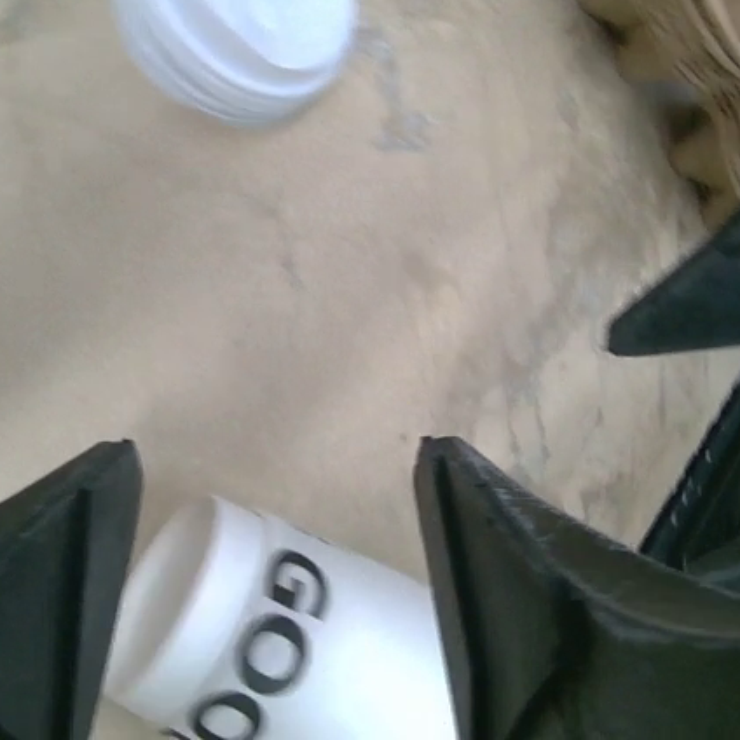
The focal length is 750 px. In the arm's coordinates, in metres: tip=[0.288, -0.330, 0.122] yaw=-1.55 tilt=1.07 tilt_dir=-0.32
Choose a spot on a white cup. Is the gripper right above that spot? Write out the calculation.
White cup: at (274, 636)
Going straight down, the gripper lands at: (114, 447)
Offset right in the picture ≈ 0.024 m
Offset up in the picture ≈ -0.048 m
Picture right, in the arm's axes = (cos(yaw), sin(yaw)) = (cos(-1.55), sin(-1.55)) = (0.021, -1.000)
Picture up, in the arm's axes = (-sin(yaw), cos(yaw)) = (1.000, 0.021)
Move = offset right × picture right + offset up × picture up = 0.024 × (0.021, -1.000) + (-0.048) × (1.000, 0.021) = (-0.047, -0.025) m
New position = tip + move = (0.288, -0.330) + (-0.047, -0.025) = (0.241, -0.355) m
Length of the move = √((-0.047)² + (-0.025)²) = 0.053 m
Lined up (within 0.02 m)? 0.053 ≥ 0.02, so no
